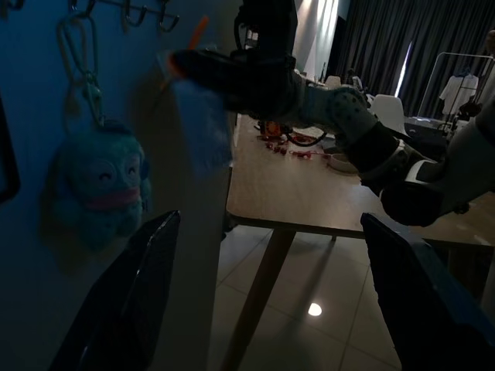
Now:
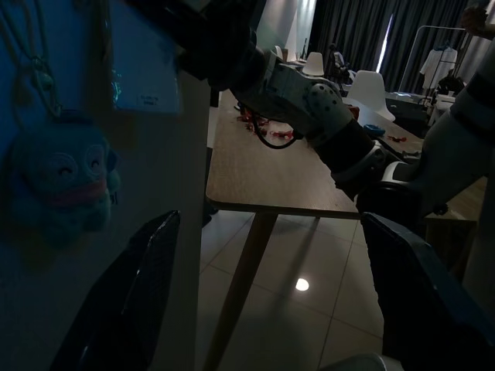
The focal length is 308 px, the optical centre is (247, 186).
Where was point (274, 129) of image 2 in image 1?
[294, 149]
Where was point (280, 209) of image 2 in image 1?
[299, 226]
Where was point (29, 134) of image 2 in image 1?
[75, 141]
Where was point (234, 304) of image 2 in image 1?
[248, 322]
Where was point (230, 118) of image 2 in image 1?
[250, 137]
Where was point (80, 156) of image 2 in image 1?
[119, 163]
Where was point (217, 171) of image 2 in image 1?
[238, 188]
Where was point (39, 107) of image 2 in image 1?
[85, 116]
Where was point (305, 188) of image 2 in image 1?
[325, 208]
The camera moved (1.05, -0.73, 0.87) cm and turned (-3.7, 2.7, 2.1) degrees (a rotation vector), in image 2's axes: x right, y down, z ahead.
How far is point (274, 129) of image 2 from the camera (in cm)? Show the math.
Match in image 1: (294, 149)
Lens distortion: small
Corrected for the turn = (294, 149) rotated by (3.7, -2.7, -2.1) degrees = (278, 127)
Disparity in x = 278 − 274 = 4 px, too small to triangulate
Depth by eye ≈ 90.1 cm
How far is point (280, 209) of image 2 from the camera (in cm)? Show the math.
Match in image 1: (299, 226)
Lens distortion: small
Corrected for the turn = (299, 226) rotated by (3.7, -2.7, -2.1) degrees = (285, 204)
Disparity in x = 285 − 280 = 5 px, too small to triangulate
Depth by eye ≈ 54.3 cm
